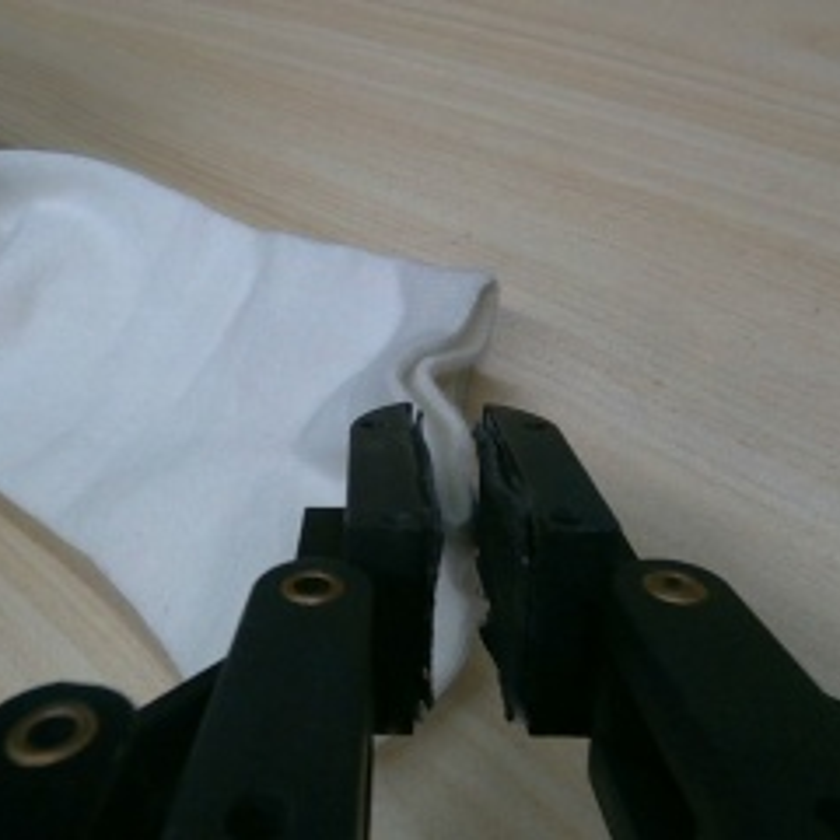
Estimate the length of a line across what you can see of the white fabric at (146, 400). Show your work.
Physical span ≈ 8.2 cm
Opposite edges: (98, 565), (202, 208)
Apparent span = √((202 - 98)² + (565 - 208)²) = 372 px
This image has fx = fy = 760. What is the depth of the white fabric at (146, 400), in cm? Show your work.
Depth = focal length × physical span / apparent span = 760 × 8.2 / 372 = 16.8 cm
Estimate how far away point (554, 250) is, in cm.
16.3
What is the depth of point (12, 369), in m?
0.18
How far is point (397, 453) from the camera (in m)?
0.09
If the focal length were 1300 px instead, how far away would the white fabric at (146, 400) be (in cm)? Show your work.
Depth = focal length × physical span / apparent span = 1300 × 8.2 / 372 = 28.7 cm
